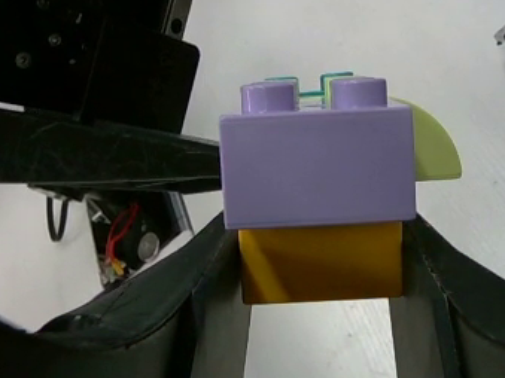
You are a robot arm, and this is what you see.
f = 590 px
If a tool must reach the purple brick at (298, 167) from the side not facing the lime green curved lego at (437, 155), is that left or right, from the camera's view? left
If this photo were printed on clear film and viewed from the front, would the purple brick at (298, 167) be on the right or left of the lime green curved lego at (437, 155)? left
